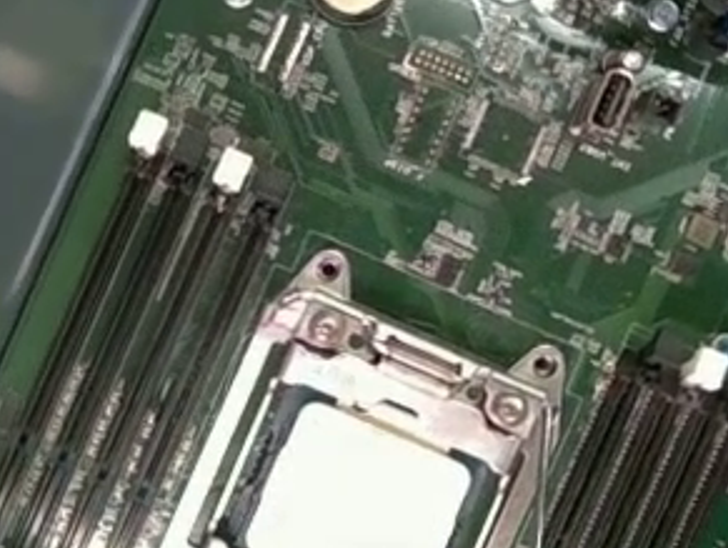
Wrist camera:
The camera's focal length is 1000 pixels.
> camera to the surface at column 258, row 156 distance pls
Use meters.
About 0.234 meters.
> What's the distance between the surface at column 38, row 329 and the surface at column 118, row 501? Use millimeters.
About 45 millimeters.
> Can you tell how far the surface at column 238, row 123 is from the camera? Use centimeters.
About 23.3 centimeters.
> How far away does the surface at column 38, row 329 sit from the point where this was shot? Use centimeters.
About 23.2 centimeters.
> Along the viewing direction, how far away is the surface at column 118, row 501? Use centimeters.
About 23.4 centimeters.
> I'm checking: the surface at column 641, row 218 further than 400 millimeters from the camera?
No.
